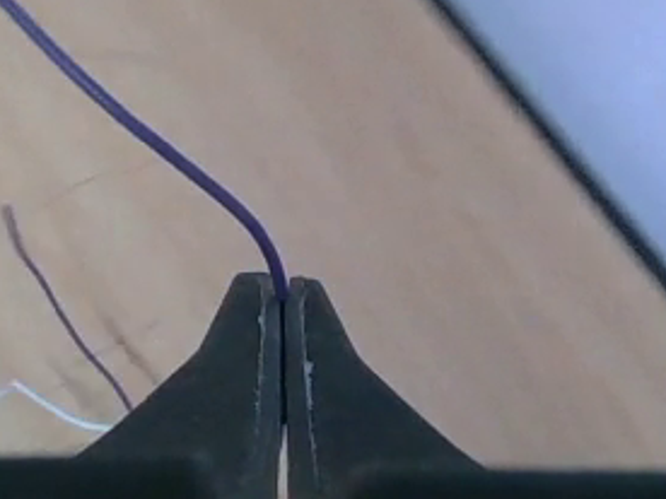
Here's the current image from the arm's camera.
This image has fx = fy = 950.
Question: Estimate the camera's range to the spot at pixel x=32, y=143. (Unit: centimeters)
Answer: 34.9 cm

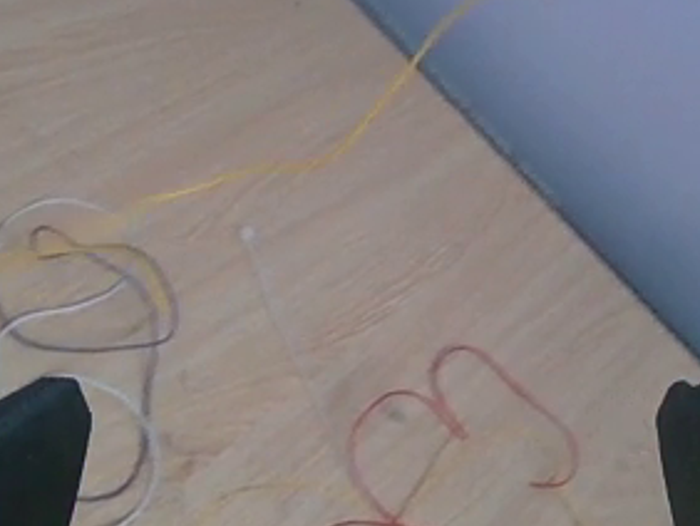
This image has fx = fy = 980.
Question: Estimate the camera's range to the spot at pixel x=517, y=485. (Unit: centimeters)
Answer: 67.1 cm

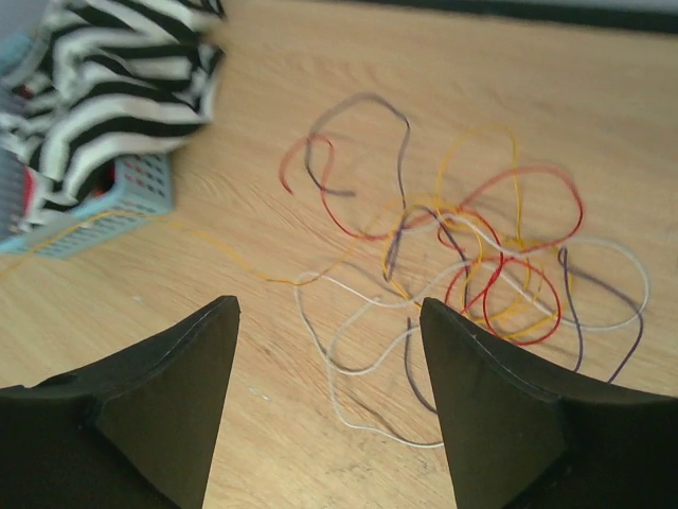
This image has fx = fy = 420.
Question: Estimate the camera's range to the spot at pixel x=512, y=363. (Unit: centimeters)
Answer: 8.6 cm

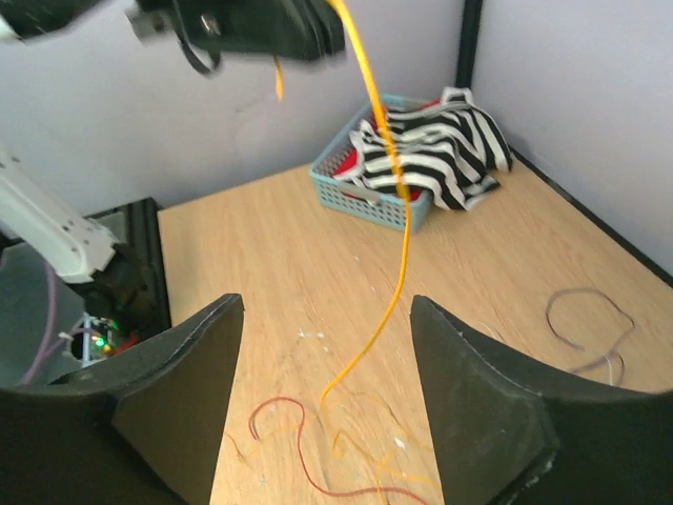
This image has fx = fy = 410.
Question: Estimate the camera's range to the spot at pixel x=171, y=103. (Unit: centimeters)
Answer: 75.6 cm

